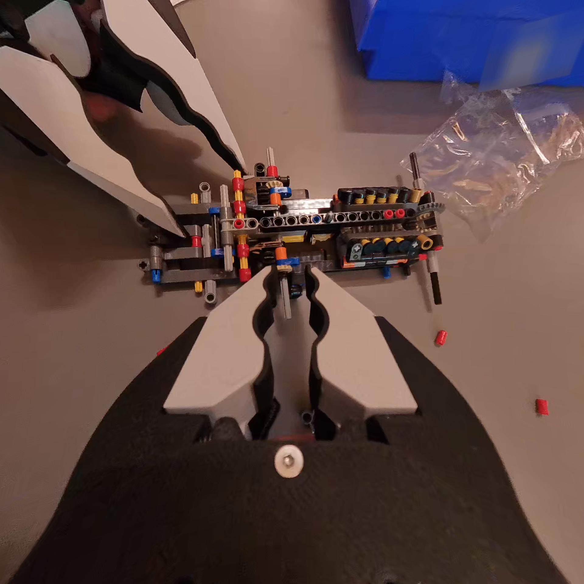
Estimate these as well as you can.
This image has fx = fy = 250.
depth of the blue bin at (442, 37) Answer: Around 19.3 cm
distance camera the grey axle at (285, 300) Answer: Around 15.6 cm
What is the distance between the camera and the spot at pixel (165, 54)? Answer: Around 13.0 cm
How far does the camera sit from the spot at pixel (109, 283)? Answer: Around 16.9 cm
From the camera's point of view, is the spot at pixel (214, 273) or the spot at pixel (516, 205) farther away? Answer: The spot at pixel (516, 205)
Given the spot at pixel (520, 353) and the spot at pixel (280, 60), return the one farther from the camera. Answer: The spot at pixel (280, 60)
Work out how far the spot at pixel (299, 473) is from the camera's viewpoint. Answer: Around 5.0 cm
